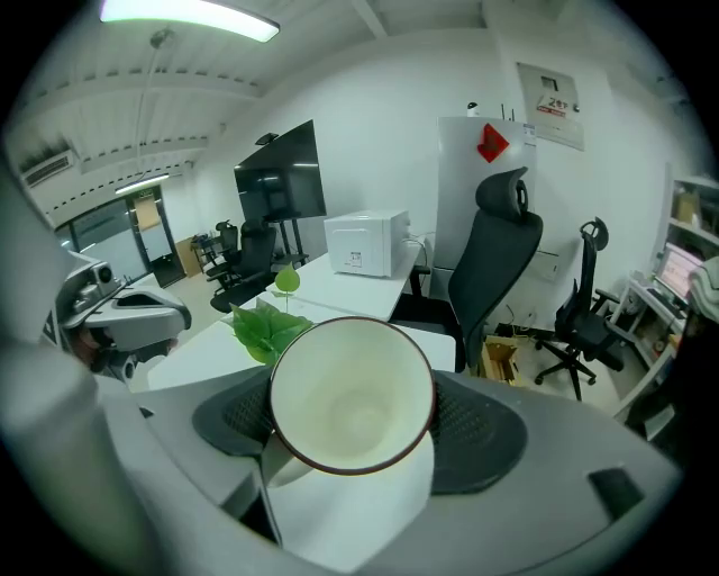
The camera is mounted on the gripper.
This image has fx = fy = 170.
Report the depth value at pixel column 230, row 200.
About 2.44 m.
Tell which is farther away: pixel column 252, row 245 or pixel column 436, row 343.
Pixel column 252, row 245.
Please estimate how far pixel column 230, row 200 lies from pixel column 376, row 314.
About 3.33 m.
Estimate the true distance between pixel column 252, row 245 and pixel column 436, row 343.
About 1.92 m.
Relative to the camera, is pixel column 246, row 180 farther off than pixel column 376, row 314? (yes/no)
Yes.
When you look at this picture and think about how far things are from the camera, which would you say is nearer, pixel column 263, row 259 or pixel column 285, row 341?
Pixel column 285, row 341.
